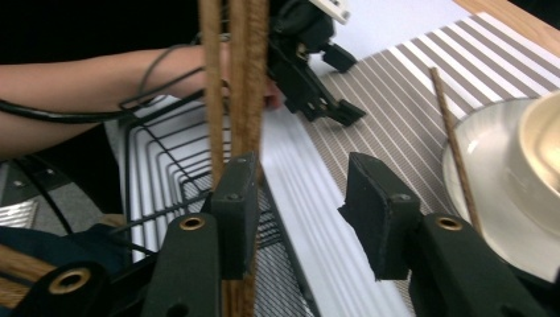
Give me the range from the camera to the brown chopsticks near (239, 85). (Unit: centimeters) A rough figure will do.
That's 11 cm.
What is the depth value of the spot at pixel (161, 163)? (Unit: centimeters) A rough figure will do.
Somewhere near 33 cm.
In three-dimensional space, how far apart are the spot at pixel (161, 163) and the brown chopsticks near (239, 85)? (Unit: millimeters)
They're about 248 mm apart.
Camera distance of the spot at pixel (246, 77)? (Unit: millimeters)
Somewhere near 114 mm.
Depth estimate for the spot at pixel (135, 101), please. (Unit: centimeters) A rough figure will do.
29 cm.
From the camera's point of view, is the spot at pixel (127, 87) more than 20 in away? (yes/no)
No
